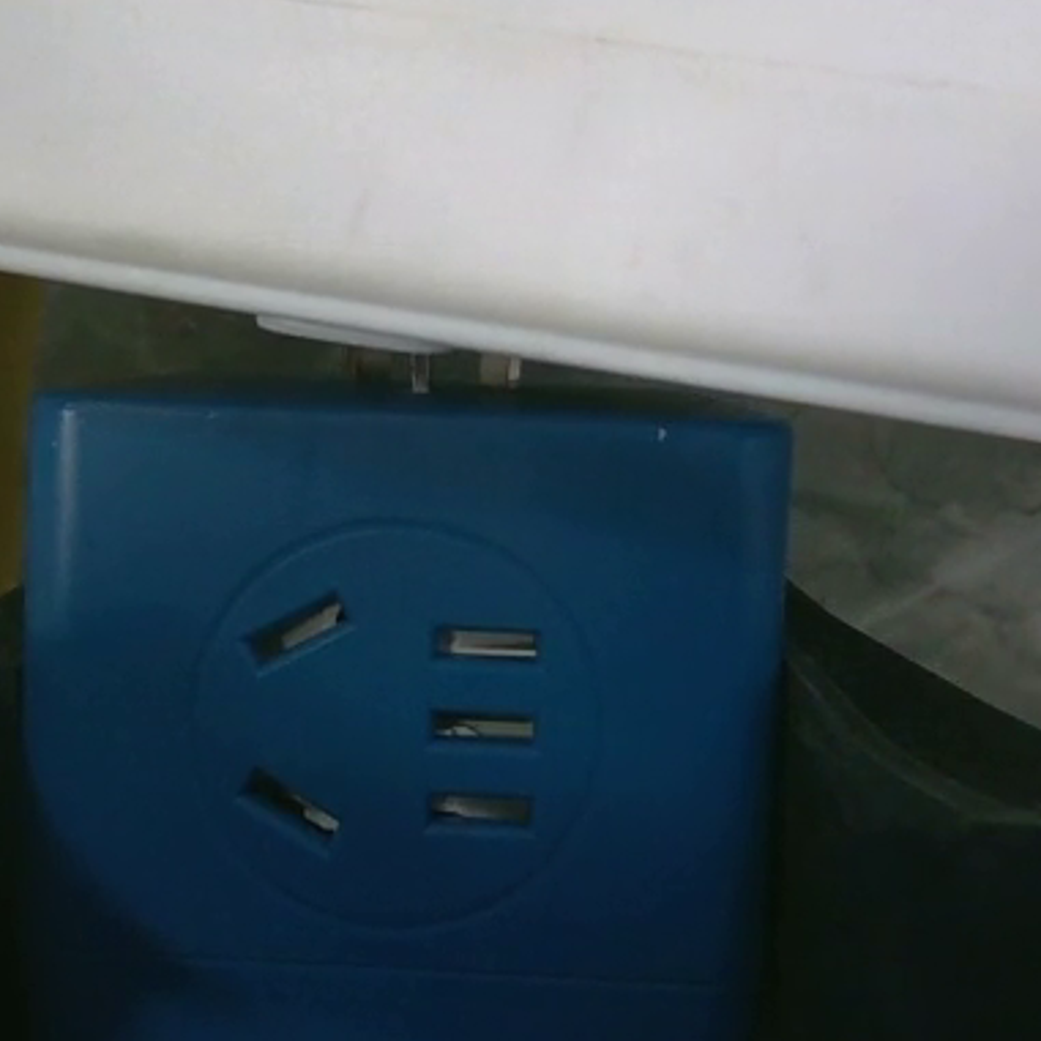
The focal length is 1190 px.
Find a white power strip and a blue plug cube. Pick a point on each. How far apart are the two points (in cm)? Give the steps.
White power strip: at (908, 146), depth: about 7.4 cm
Blue plug cube: at (408, 610), depth: about 9.0 cm
Offset in the image plane: about 4.6 cm
Depth offset = 9.0 - 7.4 = 1.6 cm
Total distance = sqrt(offset in the image plane^2 + depth offset^2) = sqrt(4.6^2 + 1.6^2) = 4.9 cm
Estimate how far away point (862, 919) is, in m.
0.075
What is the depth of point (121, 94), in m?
0.079
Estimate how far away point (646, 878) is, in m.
0.091
